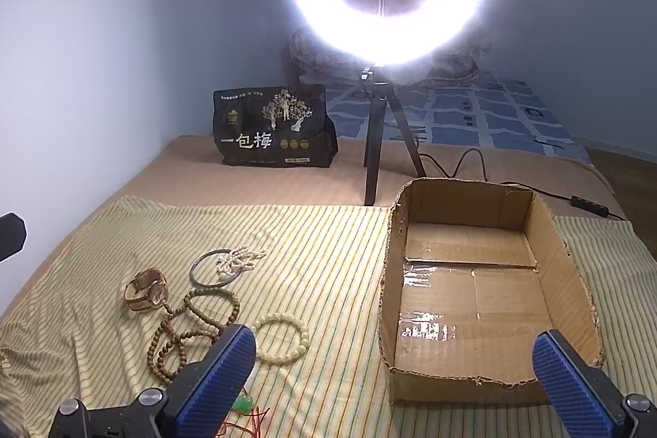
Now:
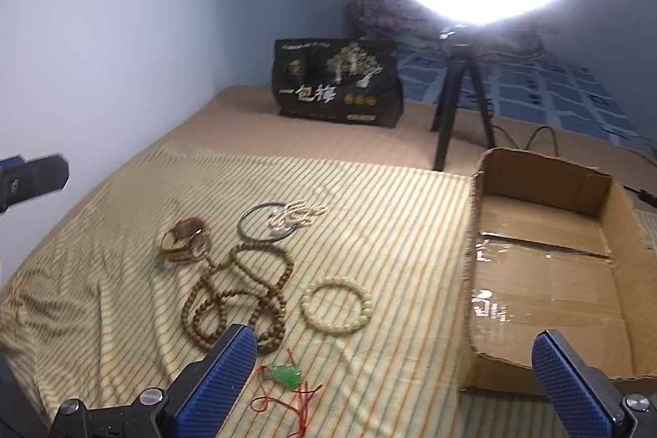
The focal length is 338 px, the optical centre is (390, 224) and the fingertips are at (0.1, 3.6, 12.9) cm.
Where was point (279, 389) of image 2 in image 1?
[235, 415]
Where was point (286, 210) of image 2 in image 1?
[231, 256]
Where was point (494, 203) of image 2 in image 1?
[420, 231]
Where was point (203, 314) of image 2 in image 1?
[166, 355]
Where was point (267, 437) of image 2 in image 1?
out of view
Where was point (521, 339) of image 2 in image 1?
[447, 354]
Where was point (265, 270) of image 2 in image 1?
[215, 313]
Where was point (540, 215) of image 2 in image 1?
[465, 236]
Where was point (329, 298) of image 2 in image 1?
[272, 333]
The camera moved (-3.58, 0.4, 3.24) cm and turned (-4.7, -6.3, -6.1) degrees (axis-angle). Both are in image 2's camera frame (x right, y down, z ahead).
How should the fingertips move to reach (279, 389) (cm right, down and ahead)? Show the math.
Same point in image 1: (235, 415)
Lens distortion: too large to triangulate
Depth ≈ 21.8 cm
Right of the camera ≈ -8.2 cm
Down from the camera ≈ 12.1 cm
From the fingertips = (right, down, depth) − fingertips = (-8.2, 12.1, 21.8) − (0.1, 3.6, 12.9) = (-8.3, 8.5, 8.9) cm
Would closing now pinch that exact spot? no
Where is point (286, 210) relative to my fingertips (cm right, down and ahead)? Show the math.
Same point in image 1: (231, 256)
Lens distortion: too large to triangulate
Depth ≈ 36.6 cm
Right of the camera ≈ -11.6 cm
Down from the camera ≈ -1.6 cm
From the fingertips = (right, down, depth) − fingertips = (-11.6, -1.6, 36.6) − (0.1, 3.6, 12.9) = (-11.7, -5.2, 23.7) cm
Would closing now pinch that exact spot? no
